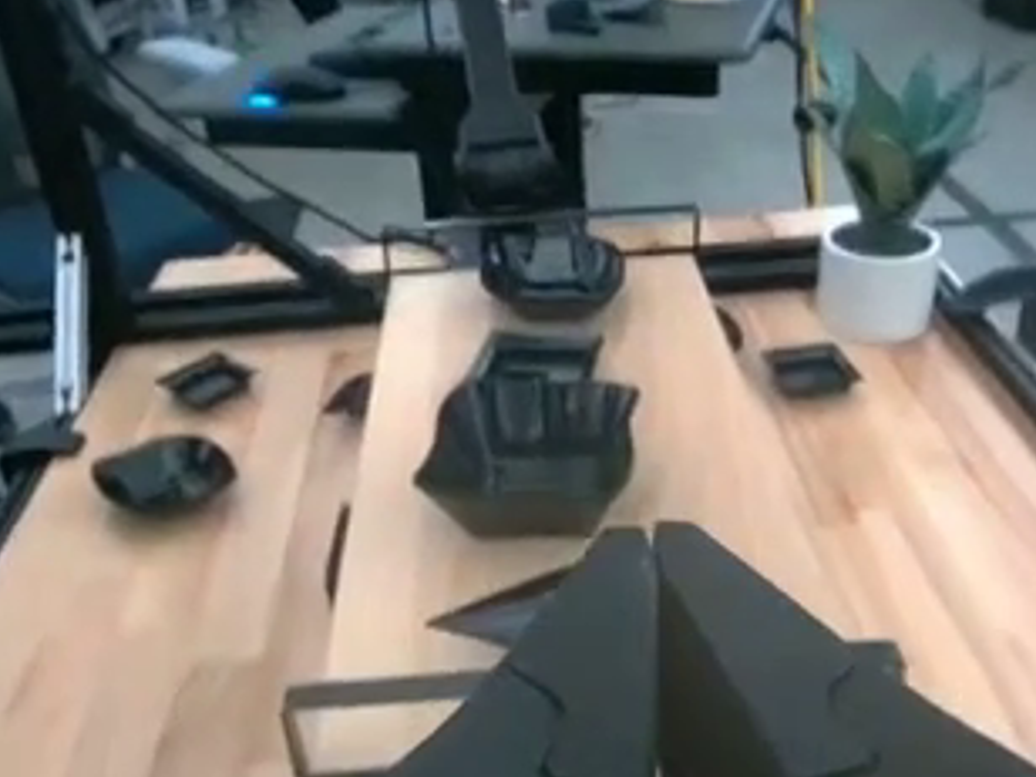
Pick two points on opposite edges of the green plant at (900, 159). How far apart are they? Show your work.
Real span ≈ 14.1 cm
Endpoints: (886, 244), (916, 65)
Apparent span = √((916 − 886)² + (244 − 65)²) = 181 px
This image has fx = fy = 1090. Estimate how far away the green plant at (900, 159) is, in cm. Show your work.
Depth = focal length × real span ÷ apparent span = 1090 × 14.1 ÷ 181 = 84.9 cm
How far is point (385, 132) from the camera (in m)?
1.330
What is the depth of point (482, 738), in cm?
6.4
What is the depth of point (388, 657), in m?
0.408
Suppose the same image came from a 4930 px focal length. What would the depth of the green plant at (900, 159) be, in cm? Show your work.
Depth = focal length × real span ÷ apparent span = 4930 × 14.1 ÷ 181 = 384.0 cm
